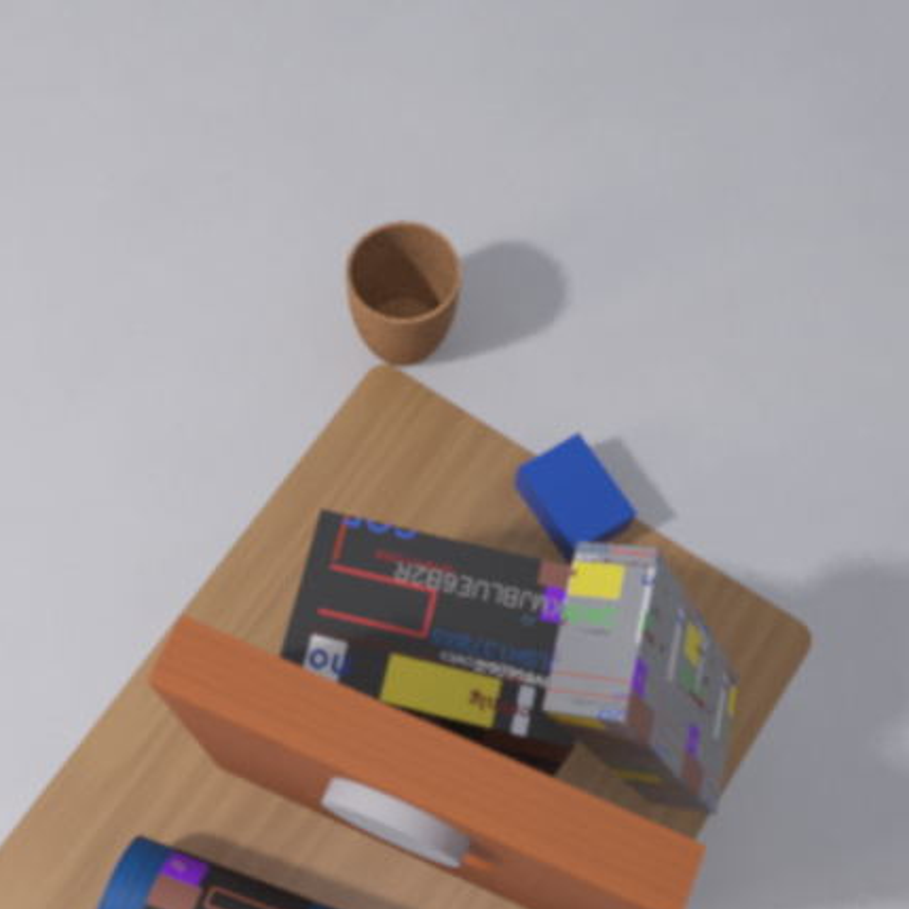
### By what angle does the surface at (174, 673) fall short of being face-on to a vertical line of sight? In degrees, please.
0 deg

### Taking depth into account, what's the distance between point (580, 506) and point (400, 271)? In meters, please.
0.128 m

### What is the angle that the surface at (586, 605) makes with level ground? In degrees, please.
24 deg

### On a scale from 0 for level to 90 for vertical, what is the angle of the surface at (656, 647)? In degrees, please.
66 deg

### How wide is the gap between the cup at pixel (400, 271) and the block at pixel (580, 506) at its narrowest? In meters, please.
0.062 m

